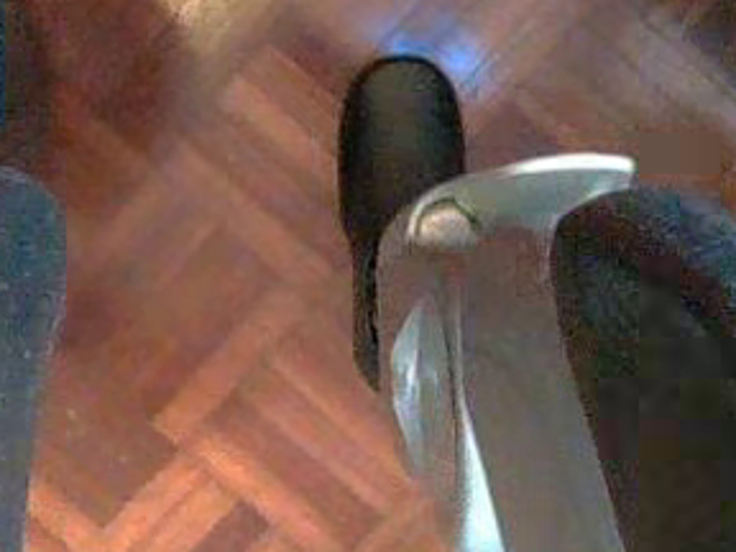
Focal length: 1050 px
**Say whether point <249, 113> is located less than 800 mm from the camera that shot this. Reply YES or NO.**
YES.

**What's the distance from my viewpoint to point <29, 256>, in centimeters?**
The depth is 8.4 cm.

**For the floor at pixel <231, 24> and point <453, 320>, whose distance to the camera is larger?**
The floor at pixel <231, 24> is deeper.

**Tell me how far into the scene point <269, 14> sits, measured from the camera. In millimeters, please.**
About 599 mm.

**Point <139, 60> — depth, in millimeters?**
The depth is 600 mm.

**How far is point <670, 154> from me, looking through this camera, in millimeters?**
Close to 629 mm.

